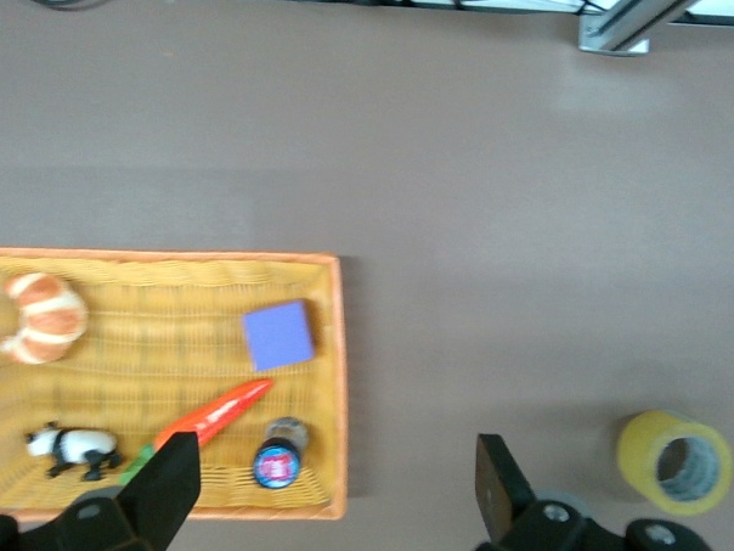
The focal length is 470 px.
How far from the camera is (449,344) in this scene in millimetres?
563

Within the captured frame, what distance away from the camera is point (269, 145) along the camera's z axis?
54.4cm

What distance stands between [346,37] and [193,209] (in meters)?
0.266

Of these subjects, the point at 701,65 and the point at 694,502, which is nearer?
the point at 694,502

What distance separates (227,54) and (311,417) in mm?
427

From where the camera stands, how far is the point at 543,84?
55.9 centimetres

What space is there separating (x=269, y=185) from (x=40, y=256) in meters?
0.246

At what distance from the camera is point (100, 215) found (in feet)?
1.759

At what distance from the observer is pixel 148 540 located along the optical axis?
11.6 cm

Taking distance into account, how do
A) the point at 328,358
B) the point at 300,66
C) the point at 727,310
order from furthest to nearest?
1. the point at 727,310
2. the point at 300,66
3. the point at 328,358

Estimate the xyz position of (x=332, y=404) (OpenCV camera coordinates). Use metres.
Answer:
(-0.037, 0.138, 0.501)

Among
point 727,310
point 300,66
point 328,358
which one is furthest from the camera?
point 727,310

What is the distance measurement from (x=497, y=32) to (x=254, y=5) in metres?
0.283

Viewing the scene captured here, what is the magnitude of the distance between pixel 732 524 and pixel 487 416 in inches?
13.83

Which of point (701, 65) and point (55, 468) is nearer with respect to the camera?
point (55, 468)

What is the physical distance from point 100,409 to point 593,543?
0.575 meters

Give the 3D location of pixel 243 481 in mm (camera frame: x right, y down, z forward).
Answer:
(-141, 234, 530)

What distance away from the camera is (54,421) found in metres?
0.535

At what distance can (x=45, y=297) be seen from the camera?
490 mm

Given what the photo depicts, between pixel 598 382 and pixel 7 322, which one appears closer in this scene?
pixel 7 322

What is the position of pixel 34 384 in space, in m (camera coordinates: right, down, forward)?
(-0.380, 0.125, 0.531)

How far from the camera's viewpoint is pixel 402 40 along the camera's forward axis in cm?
54.9

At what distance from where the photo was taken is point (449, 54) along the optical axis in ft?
1.810
